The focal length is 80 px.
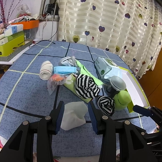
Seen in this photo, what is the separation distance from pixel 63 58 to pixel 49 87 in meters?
0.14

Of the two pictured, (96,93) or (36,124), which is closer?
(36,124)

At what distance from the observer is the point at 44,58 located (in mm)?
354

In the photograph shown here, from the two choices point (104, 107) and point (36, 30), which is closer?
point (104, 107)

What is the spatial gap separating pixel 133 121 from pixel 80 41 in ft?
2.29

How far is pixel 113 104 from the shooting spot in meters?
0.21

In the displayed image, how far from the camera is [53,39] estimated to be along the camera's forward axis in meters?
0.64

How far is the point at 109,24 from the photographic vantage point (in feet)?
1.80

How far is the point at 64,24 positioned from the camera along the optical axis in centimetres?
51.0

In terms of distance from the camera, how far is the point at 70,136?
149 millimetres

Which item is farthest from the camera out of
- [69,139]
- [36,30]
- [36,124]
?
[36,30]

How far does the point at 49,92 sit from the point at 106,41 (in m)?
0.74

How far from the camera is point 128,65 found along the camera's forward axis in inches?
37.28

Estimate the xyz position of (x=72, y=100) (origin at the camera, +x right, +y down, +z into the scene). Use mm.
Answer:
(-26, 58, 229)

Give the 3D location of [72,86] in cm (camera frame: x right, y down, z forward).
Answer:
(-2.5, 1.8, 23.6)

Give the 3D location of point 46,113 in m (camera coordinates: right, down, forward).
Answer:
(-0.089, 0.087, 0.174)

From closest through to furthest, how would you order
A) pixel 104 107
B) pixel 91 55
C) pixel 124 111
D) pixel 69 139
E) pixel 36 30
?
pixel 69 139, pixel 104 107, pixel 124 111, pixel 91 55, pixel 36 30

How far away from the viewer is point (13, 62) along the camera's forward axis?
294 mm

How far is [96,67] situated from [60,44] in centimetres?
36.8

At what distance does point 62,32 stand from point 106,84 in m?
0.56

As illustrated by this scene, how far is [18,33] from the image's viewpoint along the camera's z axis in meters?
0.34

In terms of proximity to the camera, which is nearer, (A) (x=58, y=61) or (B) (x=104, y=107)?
(B) (x=104, y=107)

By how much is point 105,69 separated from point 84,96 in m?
0.18
